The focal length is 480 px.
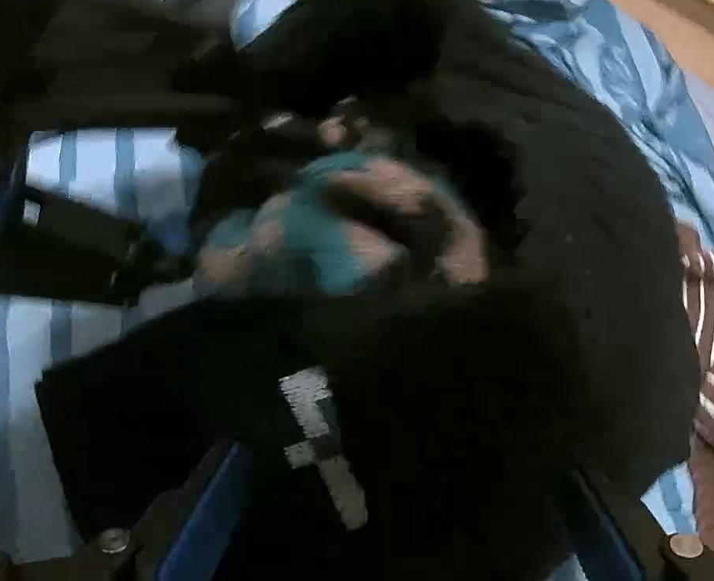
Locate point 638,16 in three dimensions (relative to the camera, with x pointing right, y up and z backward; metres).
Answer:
(0.340, 0.346, -0.458)

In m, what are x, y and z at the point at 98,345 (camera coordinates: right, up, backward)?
(-0.144, -0.029, -0.241)

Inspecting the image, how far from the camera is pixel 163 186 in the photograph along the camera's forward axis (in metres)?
0.29

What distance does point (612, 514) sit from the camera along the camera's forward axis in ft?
0.26

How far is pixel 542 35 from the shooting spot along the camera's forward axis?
39.2 cm

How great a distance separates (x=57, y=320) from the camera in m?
0.24

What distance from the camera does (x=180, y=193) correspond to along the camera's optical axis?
0.938ft

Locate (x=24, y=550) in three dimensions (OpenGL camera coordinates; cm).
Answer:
(-17.2, -12.8, -17.7)

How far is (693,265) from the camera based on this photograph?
0.23m

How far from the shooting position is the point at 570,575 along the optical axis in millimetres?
191

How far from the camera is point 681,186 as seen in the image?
317 millimetres

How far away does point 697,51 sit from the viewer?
445 millimetres
